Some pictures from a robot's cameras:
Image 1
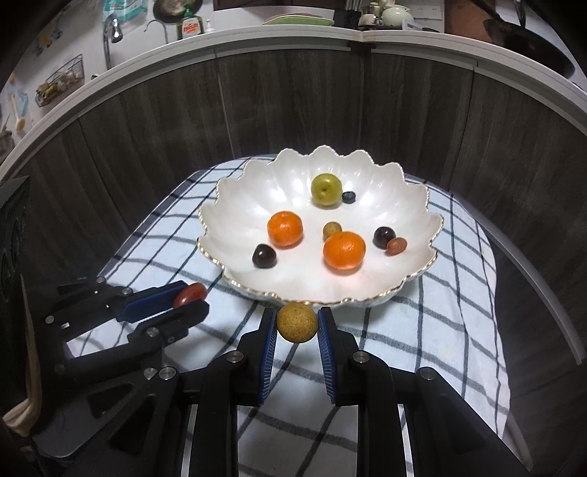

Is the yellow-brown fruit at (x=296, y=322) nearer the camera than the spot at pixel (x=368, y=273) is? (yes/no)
yes
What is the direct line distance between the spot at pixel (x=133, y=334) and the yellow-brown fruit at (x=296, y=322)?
0.091 m
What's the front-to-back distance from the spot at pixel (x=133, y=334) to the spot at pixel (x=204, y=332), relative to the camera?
0.122 m
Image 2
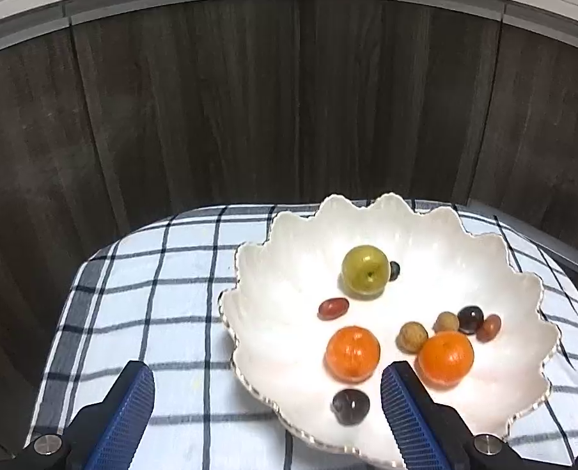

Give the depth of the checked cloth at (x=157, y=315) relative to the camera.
0.363 m
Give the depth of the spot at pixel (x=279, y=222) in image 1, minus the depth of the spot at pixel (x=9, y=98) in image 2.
-0.102 m
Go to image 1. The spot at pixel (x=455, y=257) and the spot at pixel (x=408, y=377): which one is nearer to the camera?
the spot at pixel (x=408, y=377)
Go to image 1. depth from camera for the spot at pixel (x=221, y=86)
0.437 m
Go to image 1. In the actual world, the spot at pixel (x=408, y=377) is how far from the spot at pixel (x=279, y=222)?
0.225 m
